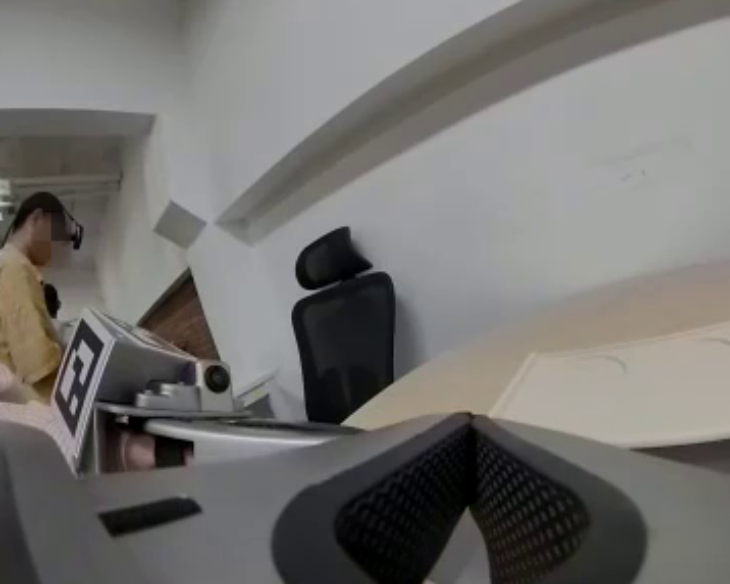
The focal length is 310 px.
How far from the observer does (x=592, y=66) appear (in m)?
0.501

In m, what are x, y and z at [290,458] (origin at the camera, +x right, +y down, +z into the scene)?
(-0.023, 0.047, 0.088)

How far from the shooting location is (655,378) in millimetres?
179

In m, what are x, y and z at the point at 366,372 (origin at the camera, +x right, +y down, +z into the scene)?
(-0.003, 0.255, 0.998)

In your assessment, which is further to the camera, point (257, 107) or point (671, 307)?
point (257, 107)

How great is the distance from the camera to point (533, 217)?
28.22 inches

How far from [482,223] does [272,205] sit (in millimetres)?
975

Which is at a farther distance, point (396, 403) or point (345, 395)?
point (345, 395)

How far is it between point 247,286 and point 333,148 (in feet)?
2.668

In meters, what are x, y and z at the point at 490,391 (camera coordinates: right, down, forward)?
(0.188, 0.162, 0.452)

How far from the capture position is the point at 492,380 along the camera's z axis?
48.2 centimetres

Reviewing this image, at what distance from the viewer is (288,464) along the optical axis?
8.5cm

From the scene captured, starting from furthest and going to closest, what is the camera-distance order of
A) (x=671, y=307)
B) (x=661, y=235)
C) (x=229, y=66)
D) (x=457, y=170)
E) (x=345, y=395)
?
(x=229, y=66) > (x=345, y=395) > (x=457, y=170) > (x=661, y=235) > (x=671, y=307)

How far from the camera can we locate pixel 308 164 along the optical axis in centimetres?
116.5

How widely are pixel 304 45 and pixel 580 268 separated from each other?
3.742 feet

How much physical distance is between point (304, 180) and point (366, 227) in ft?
1.177

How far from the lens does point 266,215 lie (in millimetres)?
1452

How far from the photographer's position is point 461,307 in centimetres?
93.6

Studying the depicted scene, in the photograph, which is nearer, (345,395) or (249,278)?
(345,395)

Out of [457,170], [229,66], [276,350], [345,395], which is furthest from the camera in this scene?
[276,350]

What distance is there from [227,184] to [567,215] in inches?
53.58

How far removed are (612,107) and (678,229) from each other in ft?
1.186

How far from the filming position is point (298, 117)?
977 millimetres
